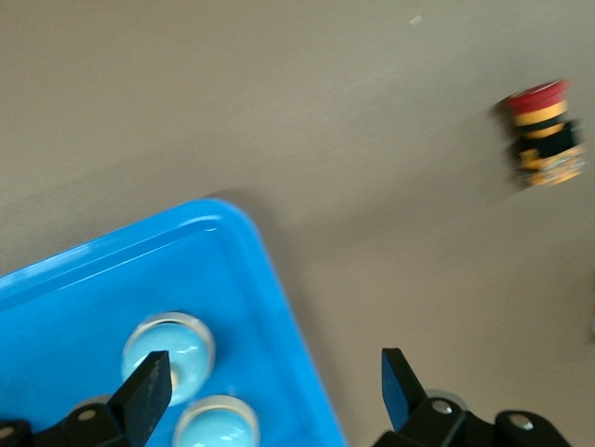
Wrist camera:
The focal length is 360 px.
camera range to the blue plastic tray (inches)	10.2
